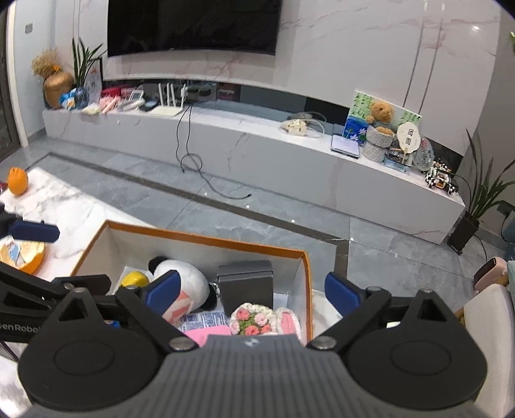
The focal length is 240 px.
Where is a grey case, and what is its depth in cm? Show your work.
Position in the image: (246, 283)
Opposite edges: (220, 291), (273, 280)
Apparent span = sqrt((273 - 220)^2 + (291 - 280)^2) = 54 px
Real span: about 7.4 cm
Depth = focal length * real span / apparent span = 240 * 7.4 / 54 = 32.9 cm
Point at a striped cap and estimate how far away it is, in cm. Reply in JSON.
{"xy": [180, 308], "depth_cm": 29.2}
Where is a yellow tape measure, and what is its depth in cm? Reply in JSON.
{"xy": [134, 279], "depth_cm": 31.8}
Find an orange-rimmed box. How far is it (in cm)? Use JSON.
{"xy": [205, 240], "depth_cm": 31.4}
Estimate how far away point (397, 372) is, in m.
0.041
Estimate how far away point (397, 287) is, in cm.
97.0
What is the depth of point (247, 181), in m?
1.395
